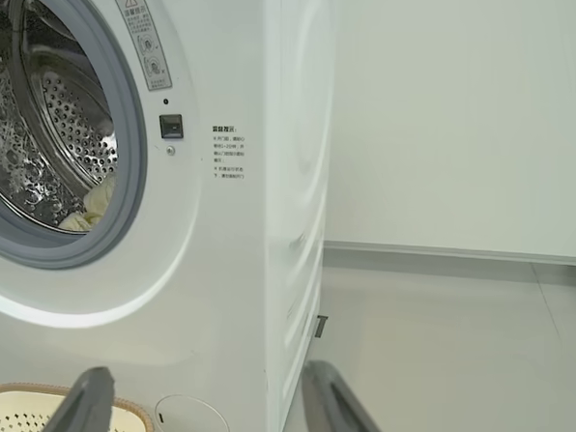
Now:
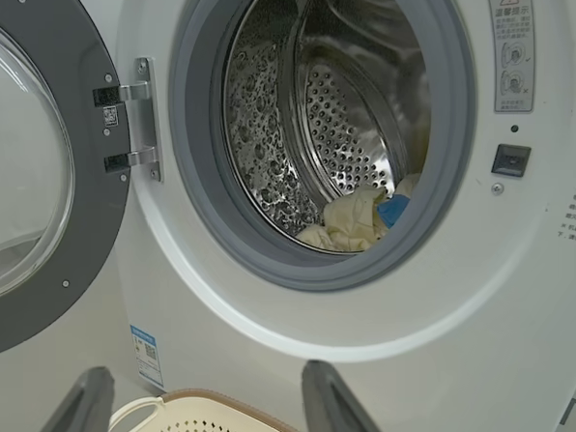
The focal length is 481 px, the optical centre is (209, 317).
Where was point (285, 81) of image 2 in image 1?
[21, 90]
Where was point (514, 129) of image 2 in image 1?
[165, 101]
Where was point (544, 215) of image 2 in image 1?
[201, 163]
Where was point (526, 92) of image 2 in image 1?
[163, 72]
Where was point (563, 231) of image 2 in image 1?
[217, 172]
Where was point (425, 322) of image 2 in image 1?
[160, 269]
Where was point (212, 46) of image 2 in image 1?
out of view
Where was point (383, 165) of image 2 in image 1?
hidden
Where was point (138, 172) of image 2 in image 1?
out of view
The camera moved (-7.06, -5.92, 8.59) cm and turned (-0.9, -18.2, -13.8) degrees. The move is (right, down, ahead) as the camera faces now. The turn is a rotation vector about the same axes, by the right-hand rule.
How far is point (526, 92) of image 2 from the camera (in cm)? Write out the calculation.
In image 1: (163, 72)
Lens distortion: too large to triangulate
Estimated depth ≈ 32.3 cm
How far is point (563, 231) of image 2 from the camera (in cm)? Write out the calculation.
In image 1: (217, 172)
Lens distortion: too large to triangulate
Estimated depth ≈ 32.9 cm
